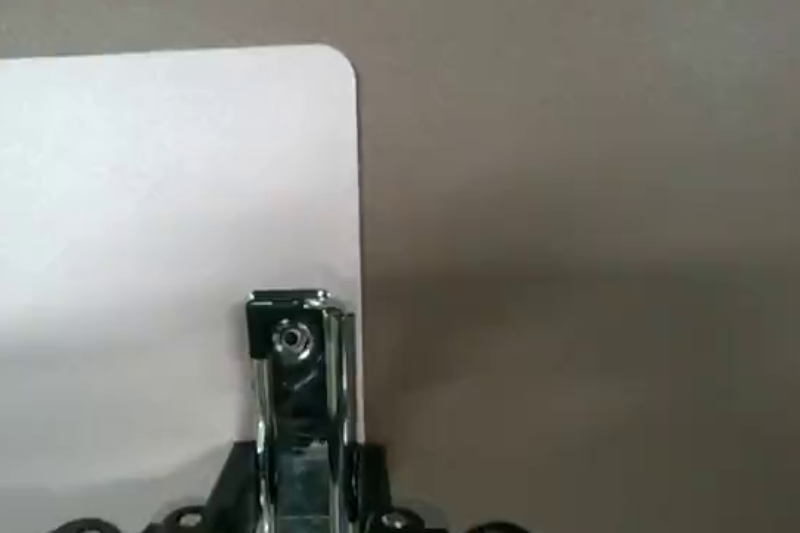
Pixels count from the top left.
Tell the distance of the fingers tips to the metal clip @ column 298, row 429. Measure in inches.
0.9
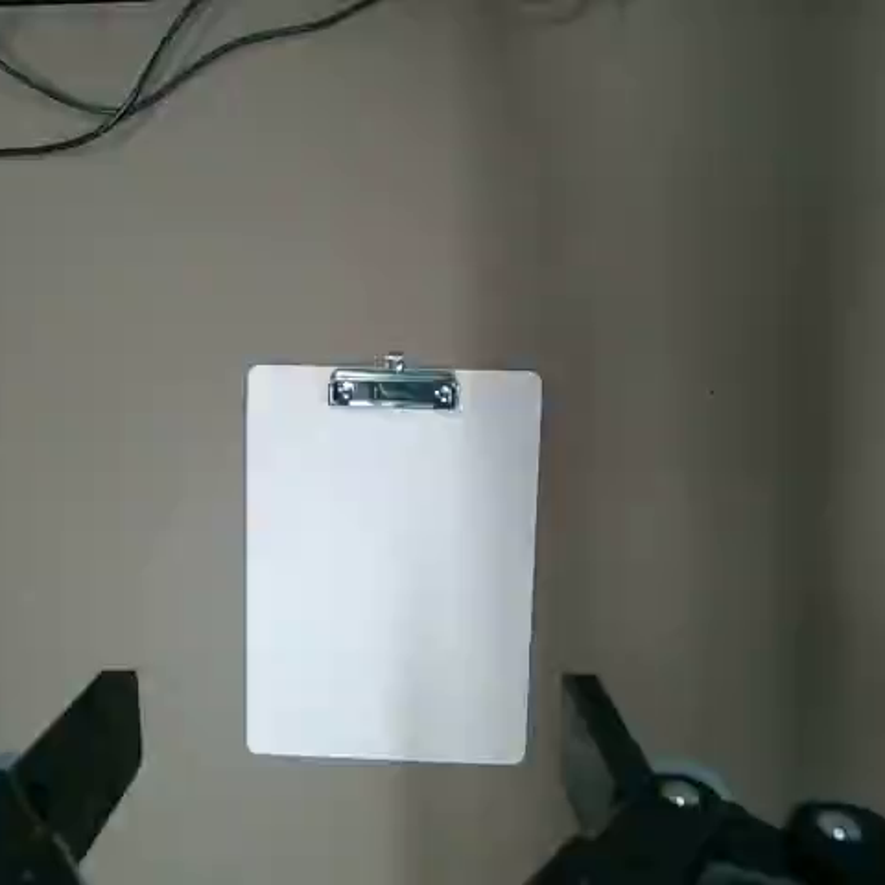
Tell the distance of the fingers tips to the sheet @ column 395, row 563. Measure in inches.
15.9
